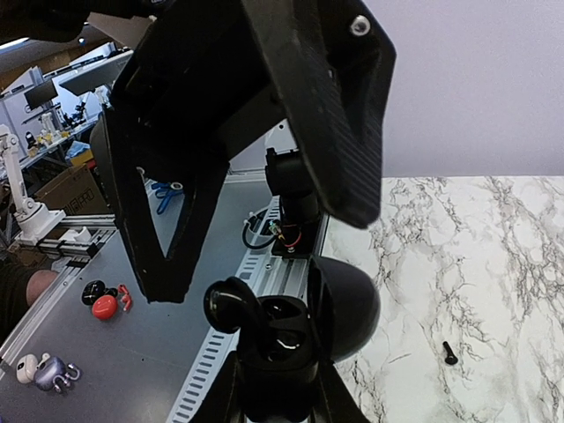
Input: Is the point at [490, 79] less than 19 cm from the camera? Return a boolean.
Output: false
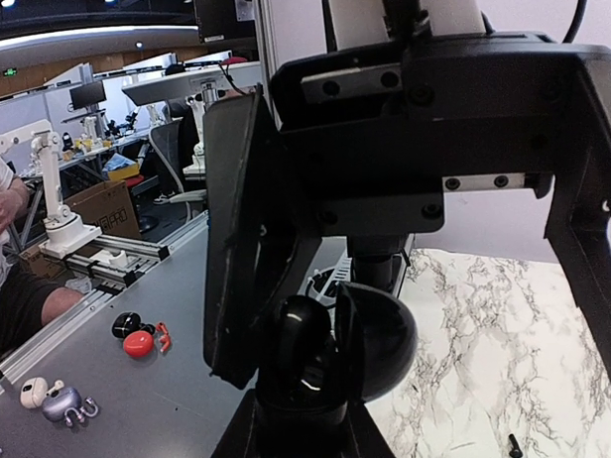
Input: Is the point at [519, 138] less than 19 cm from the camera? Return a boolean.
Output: true
